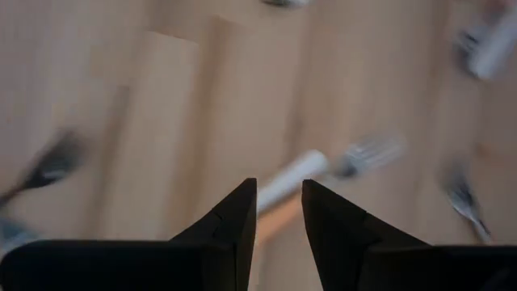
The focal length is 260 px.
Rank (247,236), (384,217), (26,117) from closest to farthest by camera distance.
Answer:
(247,236) → (26,117) → (384,217)

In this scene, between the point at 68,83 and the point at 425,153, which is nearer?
the point at 68,83

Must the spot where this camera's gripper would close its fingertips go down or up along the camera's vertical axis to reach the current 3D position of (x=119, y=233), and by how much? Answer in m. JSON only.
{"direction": "down", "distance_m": 0.050}

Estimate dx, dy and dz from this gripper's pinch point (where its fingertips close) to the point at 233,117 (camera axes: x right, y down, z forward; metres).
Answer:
(-0.033, -0.046, 0.114)

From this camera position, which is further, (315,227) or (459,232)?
(459,232)

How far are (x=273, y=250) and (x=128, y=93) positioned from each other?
179 millimetres

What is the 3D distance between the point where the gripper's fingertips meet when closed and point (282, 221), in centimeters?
12.5

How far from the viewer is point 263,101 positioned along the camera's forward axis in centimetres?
22.7

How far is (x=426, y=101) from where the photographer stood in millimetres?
251

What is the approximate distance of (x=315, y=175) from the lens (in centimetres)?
23.3

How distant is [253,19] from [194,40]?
0.179 feet

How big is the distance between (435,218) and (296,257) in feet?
0.462

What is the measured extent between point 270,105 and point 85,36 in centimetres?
15.9

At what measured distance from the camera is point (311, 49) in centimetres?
23.5

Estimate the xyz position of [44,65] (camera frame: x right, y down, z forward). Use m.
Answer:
(-0.169, -0.064, 0.202)

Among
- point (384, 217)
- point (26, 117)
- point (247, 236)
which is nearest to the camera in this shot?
point (247, 236)

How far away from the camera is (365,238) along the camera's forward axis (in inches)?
2.38

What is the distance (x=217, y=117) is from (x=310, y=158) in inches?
3.48

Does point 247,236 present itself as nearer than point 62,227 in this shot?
Yes

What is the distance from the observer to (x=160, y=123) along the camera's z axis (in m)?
0.214

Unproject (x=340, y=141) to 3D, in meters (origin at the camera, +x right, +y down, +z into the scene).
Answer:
(0.073, -0.005, 0.237)

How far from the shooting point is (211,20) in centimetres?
22.3

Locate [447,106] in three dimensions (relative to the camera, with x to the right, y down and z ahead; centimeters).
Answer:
(18.4, -4.1, 25.4)

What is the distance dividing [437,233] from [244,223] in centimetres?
26.0

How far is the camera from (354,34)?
24.2 centimetres

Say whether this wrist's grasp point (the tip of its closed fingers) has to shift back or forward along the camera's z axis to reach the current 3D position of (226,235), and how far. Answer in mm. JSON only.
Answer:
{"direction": "back", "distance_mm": 48}

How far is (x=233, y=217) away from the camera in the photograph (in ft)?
0.231
